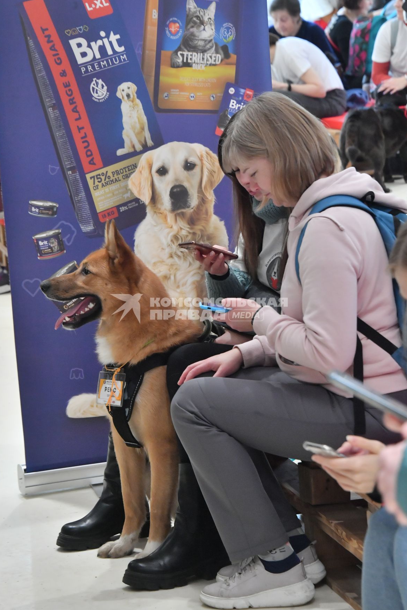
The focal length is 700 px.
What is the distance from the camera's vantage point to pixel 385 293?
63.4 inches

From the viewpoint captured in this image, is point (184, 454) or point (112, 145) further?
point (112, 145)

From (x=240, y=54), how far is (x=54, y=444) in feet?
5.33

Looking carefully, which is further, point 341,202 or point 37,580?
point 37,580

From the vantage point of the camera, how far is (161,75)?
254 cm

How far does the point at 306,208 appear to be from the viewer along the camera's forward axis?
1732mm

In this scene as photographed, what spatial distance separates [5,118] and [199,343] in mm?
1036

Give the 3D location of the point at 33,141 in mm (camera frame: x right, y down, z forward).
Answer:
(-583, -561, 2409)

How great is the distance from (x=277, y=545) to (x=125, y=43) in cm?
174

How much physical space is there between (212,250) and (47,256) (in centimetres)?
65

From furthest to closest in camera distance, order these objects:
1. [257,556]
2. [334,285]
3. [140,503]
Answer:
1. [140,503]
2. [257,556]
3. [334,285]

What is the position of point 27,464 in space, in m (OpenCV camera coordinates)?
(-0.66, 0.60, 2.62)

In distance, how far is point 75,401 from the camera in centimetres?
261

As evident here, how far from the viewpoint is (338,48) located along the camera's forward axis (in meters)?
7.01

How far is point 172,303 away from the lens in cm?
233

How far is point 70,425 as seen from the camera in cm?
262

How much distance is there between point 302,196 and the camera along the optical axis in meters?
1.74

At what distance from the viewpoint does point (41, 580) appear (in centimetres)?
203

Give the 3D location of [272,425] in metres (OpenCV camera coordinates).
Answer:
(0.17, 0.29, 1.68)

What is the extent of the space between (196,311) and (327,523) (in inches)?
40.3

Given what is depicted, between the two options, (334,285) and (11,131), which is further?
(11,131)

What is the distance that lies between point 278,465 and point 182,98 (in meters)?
1.36

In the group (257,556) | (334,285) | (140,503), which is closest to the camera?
(334,285)
